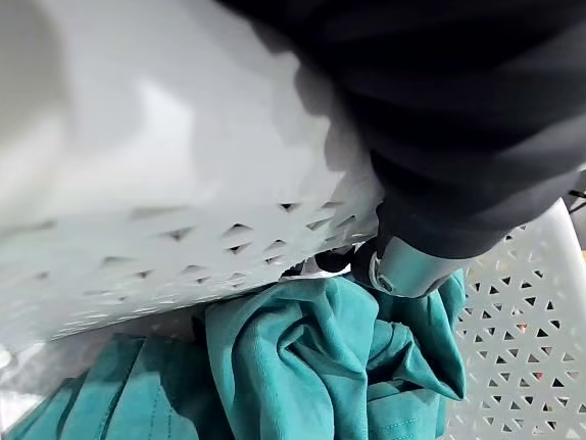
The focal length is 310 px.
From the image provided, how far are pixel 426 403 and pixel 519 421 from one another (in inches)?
3.47

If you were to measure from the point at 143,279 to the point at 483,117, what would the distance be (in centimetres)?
7.8

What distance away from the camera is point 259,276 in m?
0.104

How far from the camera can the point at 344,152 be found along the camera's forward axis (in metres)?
0.059

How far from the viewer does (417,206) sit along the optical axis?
0.062 meters

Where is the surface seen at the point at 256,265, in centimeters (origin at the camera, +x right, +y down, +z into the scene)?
(-1.1, 1.4, 9.3)

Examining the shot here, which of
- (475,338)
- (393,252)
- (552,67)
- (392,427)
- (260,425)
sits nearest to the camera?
(552,67)

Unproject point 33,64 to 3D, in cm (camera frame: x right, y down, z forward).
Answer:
(-2.9, -1.7, 3.6)

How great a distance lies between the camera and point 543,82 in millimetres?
39

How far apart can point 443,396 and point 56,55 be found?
19.6cm

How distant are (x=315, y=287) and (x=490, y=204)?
7.7 centimetres

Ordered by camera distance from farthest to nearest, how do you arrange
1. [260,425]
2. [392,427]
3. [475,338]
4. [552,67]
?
[475,338]
[392,427]
[260,425]
[552,67]

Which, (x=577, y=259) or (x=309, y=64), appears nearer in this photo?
(x=309, y=64)

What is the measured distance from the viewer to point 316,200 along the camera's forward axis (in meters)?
0.064

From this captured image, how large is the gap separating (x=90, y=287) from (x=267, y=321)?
0.060m

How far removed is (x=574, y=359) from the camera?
165 mm

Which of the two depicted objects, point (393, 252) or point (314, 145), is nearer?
point (314, 145)

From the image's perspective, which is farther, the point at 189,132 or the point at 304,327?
the point at 304,327

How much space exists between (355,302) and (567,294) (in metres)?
0.137

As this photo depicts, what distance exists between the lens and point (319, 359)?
4.71 inches

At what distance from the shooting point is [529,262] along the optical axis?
17.9 centimetres

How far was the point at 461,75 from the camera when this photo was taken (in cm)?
4.2

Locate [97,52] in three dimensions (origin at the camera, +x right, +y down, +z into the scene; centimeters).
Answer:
(-2.3, -2.0, 3.8)
